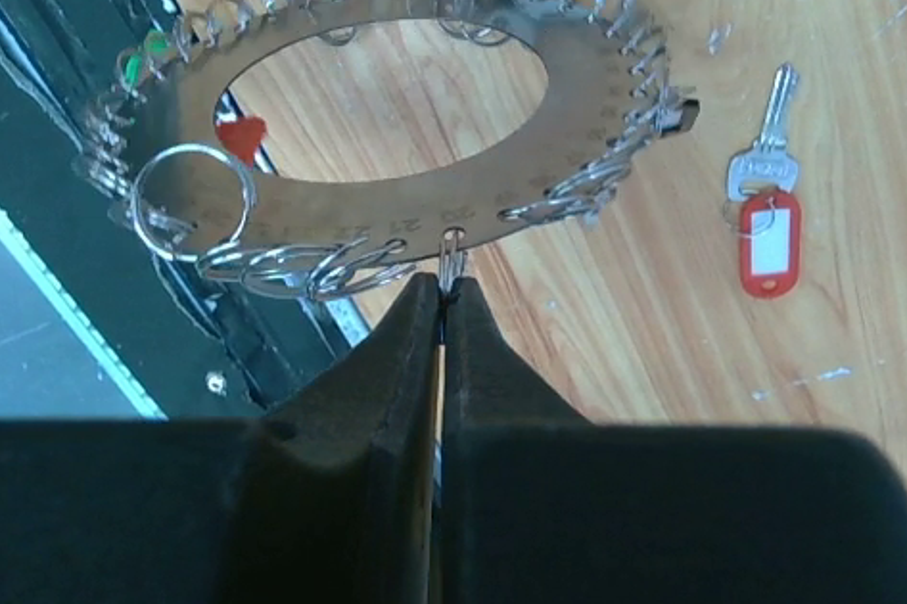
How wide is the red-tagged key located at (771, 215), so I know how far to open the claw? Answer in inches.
It measures about 0.9 in.

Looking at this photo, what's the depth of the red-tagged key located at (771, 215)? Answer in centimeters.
The red-tagged key located at (771, 215) sits about 27.9 cm away.

